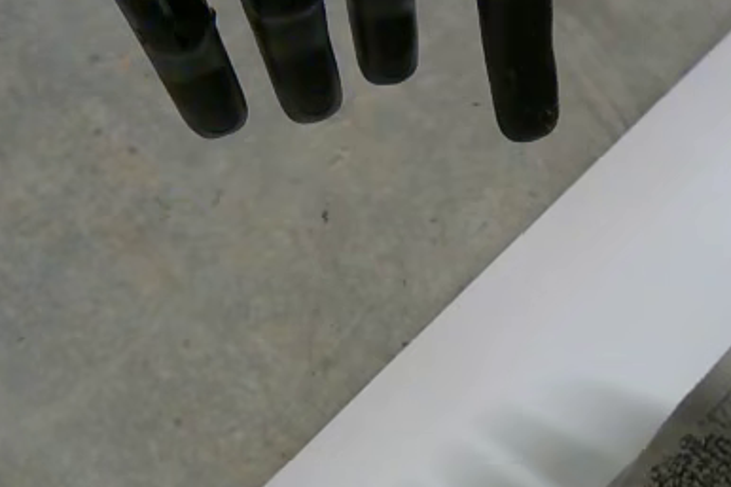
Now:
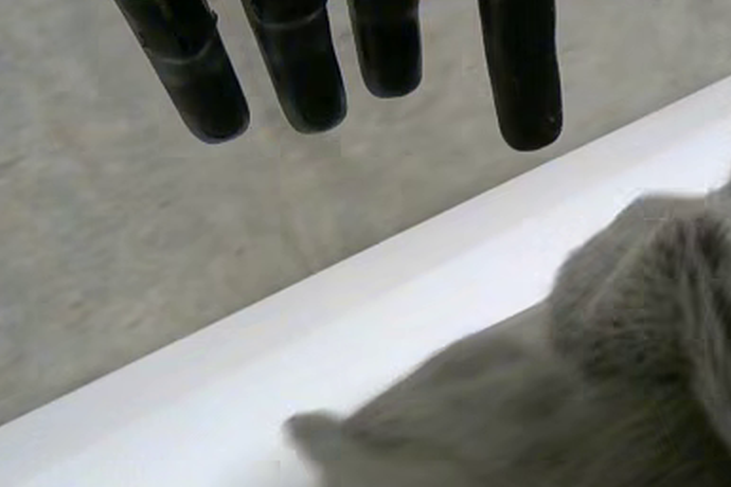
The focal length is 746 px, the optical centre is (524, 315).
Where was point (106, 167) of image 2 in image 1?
[423, 83]
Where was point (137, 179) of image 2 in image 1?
[450, 87]
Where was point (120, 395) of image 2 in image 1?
[508, 285]
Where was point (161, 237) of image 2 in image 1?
[484, 138]
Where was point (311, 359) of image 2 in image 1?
[699, 192]
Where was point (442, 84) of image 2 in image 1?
out of view
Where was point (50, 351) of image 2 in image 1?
[426, 268]
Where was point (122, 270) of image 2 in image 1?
[461, 177]
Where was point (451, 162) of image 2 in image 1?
out of view
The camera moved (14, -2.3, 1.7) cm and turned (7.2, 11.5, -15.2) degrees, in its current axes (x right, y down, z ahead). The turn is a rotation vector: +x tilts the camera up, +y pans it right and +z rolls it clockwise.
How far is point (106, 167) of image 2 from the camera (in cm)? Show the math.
Same point in image 1: (423, 83)
Lens distortion: small
With the camera's turn undone = (423, 83) rotated by (-7.2, -11.5, 15.2) degrees = (326, 137)
Shift in x = 326 − 106 = 220 px
Pixels from centre = 326 − 524 = -198 px
Depth = (focal length × move right − pixels from centre × move ahead) / shift = (746 × 14 − (-198) × 1.7) / 220 = (10444 − (-336.6)) / 220 = 10780.6 / 220 = 49.0 cm
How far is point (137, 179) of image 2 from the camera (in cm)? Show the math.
Same point in image 1: (450, 87)
Lens distortion: small
With the camera's turn undone = (450, 87) rotated by (-7.2, -11.5, 15.2) degrees = (352, 149)
Shift in x = 352 − 137 = 215 px
Pixels from centre = 352 − 524 = -172 px
Depth = (focal length × move right − pixels from centre × move ahead) / shift = (746 × 14 − (-172) × 1.7) / 215 = (10444 − (-292.4)) / 215 = 10736.4 / 215 = 49.9 cm
